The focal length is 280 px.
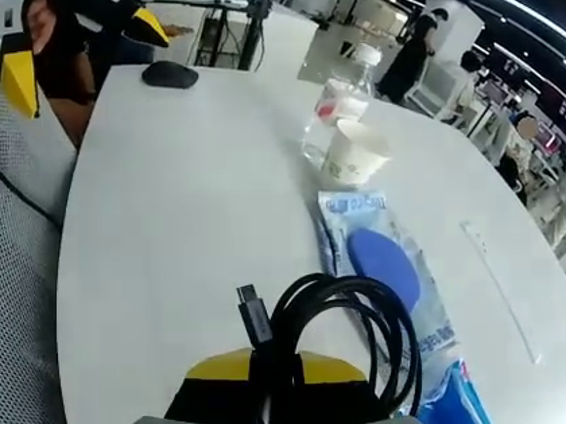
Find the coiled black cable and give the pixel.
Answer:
(347, 338)

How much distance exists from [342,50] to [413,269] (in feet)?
17.936

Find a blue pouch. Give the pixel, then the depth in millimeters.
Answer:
(458,408), 168 millimeters

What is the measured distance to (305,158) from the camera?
0.396 metres

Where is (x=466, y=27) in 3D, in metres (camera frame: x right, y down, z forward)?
(3.468, -3.559, 3.682)

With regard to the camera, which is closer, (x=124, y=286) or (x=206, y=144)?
(x=124, y=286)

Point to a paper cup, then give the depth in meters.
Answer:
[353,155], 0.307 meters

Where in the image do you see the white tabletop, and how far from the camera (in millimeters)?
(178, 222), 255 millimeters

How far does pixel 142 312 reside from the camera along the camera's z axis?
0.186 metres

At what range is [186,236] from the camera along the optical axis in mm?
247

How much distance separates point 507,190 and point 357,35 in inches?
203.73

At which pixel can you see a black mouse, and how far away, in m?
[170,74], 0.412 m

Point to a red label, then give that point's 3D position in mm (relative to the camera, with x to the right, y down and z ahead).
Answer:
[326,112], at (55, -126, 342)

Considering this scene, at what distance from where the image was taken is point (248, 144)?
374mm

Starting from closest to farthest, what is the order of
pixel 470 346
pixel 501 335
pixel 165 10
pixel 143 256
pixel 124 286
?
pixel 124 286
pixel 143 256
pixel 470 346
pixel 501 335
pixel 165 10

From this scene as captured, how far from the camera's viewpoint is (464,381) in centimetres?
17.9

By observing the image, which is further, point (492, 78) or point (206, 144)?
point (492, 78)

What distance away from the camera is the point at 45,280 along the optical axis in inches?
7.06

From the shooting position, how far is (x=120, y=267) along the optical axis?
0.669 feet

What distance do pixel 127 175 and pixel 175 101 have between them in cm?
18.4

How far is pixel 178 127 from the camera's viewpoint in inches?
13.99

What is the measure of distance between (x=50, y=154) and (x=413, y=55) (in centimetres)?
352.0

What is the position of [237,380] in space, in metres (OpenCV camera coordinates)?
(-0.015, 0.056, 0.082)
